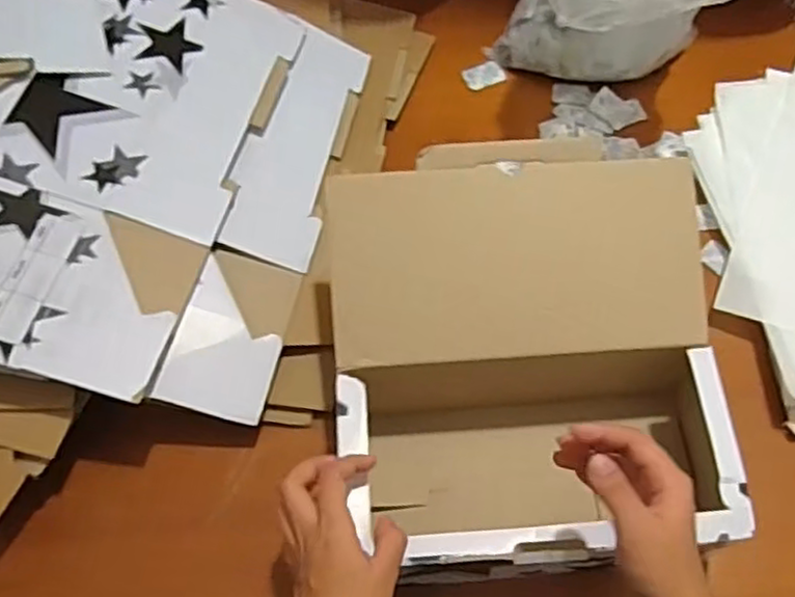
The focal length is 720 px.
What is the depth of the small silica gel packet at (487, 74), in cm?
77.2
